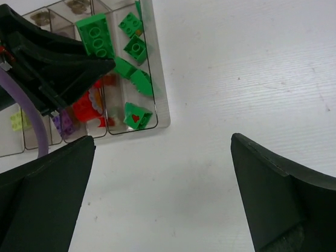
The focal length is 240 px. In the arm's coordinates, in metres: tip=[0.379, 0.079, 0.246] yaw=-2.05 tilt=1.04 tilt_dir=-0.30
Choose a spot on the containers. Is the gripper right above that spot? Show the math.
Containers: at (154, 64)
Spot straight below the gripper: (212, 141)
Gap right in the image ≈ -0.079 m
Gap up in the image ≈ 0.117 m
Image right, in the arm's axes = (cos(yaw), sin(yaw)) = (cos(-2.05), sin(-2.05)) = (-0.461, -0.887)
Image up, in the arm's axes = (-sin(yaw), cos(yaw)) = (0.887, -0.461)
Move = gap right × image right + gap up × image up = -0.079 × (-0.461, -0.887) + 0.117 × (0.887, -0.461) = (0.140, 0.016) m
Target = tip + move = (0.379, 0.079) + (0.140, 0.016) = (0.519, 0.095) m
Distance to move = √(0.140² + 0.016²) = 0.141 m
Lined up (within 0.02 m)? 0.141 ≥ 0.02, so no
